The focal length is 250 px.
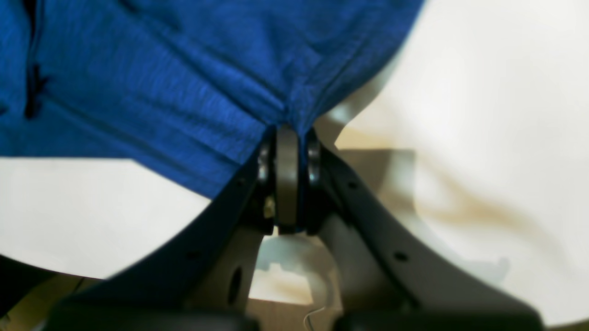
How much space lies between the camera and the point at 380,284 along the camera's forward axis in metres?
0.06

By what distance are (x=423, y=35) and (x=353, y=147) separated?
0.06m

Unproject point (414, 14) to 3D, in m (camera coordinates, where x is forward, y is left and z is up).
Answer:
(0.119, -0.057, 0.072)

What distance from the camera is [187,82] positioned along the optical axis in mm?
144

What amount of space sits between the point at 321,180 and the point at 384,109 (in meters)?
0.07

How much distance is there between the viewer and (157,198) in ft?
0.58

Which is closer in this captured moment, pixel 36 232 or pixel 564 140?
pixel 564 140

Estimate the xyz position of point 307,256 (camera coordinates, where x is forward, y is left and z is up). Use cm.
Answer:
(16.8, -0.8, -6.1)

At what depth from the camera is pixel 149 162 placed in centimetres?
16.0

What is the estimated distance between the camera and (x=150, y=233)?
0.19 m

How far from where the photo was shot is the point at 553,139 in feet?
0.39

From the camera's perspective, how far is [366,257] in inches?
2.42

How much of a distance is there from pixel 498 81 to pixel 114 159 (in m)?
0.23

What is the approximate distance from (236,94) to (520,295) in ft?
0.66

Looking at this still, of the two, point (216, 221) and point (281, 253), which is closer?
point (216, 221)

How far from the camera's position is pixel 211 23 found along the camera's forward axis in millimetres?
137

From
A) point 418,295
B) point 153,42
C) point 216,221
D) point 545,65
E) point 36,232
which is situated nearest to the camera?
point 418,295

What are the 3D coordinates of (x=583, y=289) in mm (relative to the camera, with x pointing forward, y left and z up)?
(136, -161, -69)

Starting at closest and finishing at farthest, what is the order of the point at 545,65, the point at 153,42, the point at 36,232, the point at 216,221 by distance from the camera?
the point at 216,221 < the point at 545,65 < the point at 153,42 < the point at 36,232

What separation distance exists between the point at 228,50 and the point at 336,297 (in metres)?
0.17

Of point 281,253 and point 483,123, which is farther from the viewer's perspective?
point 281,253

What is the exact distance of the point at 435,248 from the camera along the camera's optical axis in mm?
148

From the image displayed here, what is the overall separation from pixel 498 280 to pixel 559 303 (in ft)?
0.12
